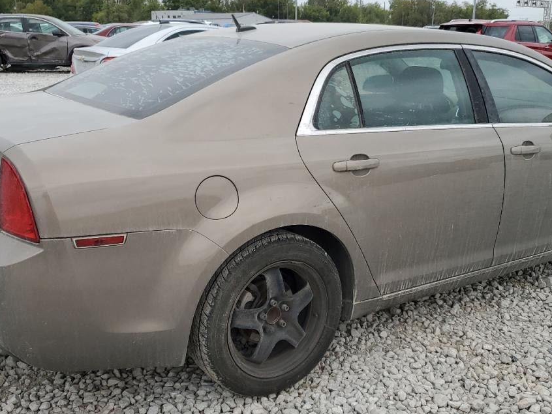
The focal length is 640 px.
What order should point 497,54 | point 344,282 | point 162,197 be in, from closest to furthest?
point 162,197, point 344,282, point 497,54

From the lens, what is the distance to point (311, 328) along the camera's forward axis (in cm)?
288

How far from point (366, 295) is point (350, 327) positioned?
55cm

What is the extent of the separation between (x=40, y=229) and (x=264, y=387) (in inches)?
46.4

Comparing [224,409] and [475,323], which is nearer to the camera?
[224,409]

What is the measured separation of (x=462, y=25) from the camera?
615 inches

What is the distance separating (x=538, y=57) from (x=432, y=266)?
4.81 feet

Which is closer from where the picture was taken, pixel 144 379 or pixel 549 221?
pixel 144 379

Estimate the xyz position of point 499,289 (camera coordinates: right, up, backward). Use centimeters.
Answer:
(142, -52, -400)

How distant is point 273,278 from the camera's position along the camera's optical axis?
2710mm

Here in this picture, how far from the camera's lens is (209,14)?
55.5 metres

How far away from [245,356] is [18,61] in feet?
58.0

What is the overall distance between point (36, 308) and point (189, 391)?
90cm

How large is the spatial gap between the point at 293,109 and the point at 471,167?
102 centimetres

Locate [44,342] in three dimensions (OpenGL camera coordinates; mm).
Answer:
(-834, -491, -2334)

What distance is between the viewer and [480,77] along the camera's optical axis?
11.1 feet

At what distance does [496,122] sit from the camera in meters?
3.34

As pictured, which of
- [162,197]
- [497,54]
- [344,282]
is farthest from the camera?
[497,54]

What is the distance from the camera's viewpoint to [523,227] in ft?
11.4

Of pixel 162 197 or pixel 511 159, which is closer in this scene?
pixel 162 197

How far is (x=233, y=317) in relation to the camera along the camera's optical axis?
2.67m

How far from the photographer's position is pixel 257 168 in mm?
2546

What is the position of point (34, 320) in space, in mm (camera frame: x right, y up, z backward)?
(-855, -402, -2291)
